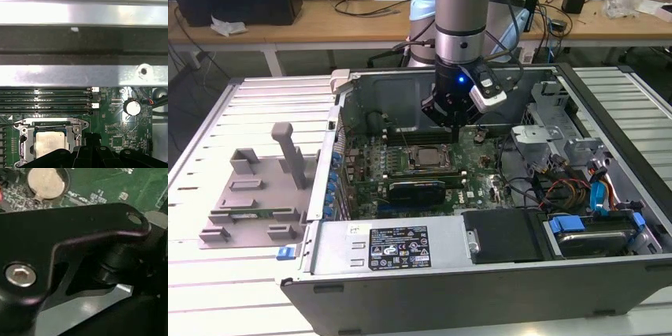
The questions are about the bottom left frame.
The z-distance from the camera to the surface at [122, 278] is 11.5 cm.
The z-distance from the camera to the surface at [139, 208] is 19.2 cm.
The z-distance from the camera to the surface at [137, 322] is 8.2 cm.
